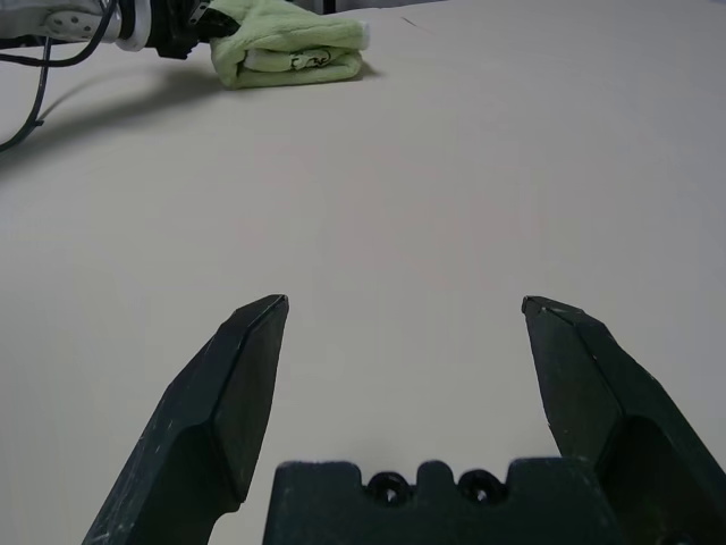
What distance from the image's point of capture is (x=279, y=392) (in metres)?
0.193

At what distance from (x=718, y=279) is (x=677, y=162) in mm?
155

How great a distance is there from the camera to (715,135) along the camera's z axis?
1.365ft

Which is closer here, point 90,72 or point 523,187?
point 523,187

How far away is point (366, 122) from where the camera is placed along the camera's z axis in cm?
39.9

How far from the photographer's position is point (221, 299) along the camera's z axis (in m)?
0.232

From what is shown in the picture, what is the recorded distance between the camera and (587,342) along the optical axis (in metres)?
0.090

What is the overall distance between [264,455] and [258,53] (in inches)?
15.27

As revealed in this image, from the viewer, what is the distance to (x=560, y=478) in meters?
0.060

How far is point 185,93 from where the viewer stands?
0.433 meters

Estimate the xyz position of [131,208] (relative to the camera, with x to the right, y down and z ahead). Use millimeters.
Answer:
(-148, -43, 289)

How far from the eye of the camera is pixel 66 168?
323 millimetres

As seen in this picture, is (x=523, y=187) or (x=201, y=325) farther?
(x=523, y=187)

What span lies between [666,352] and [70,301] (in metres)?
0.302

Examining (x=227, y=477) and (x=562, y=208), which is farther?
(x=562, y=208)

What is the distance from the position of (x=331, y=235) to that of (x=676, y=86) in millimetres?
494

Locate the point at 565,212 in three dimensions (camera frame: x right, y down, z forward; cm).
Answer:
(14.3, -4.2, 30.6)
